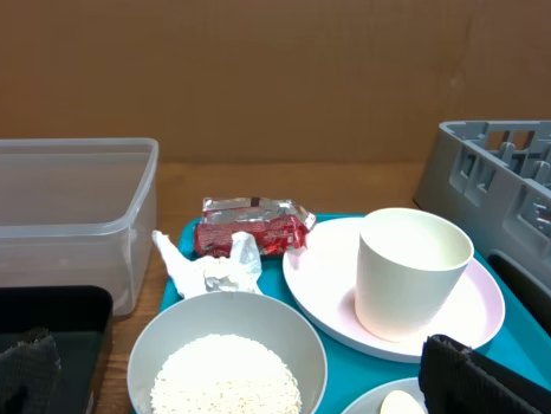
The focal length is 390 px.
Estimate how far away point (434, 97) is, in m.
0.58
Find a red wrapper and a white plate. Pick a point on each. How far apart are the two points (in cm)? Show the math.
Red wrapper: at (274, 219), depth: about 36.8 cm
White plate: at (322, 265), depth: about 37.5 cm
Offset across the image: about 6.5 cm
Depth offset = 37.5 - 36.8 = 0.7 cm
Total distance = sqrt(offset across the image^2 + depth offset^2) = sqrt(6.5^2 + 0.7^2) = 6.5 cm
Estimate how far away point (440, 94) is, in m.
0.58
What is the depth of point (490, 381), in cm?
7.1
